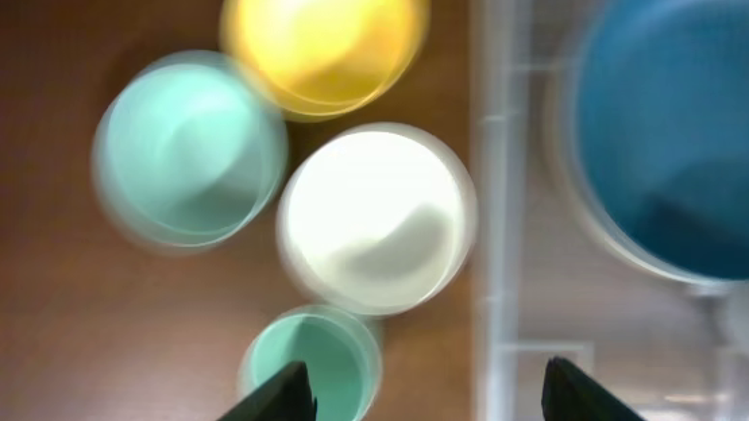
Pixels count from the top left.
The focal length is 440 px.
In the camera's view, which way, right or left, should the teal cup at (190, 145) be pushed to move it toward the gripper?
(1) left
(2) right
=> 2
Would someone who claims the teal cup at (190, 145) lies right of the image centre be mistaken?
(1) yes
(2) no
=> 1
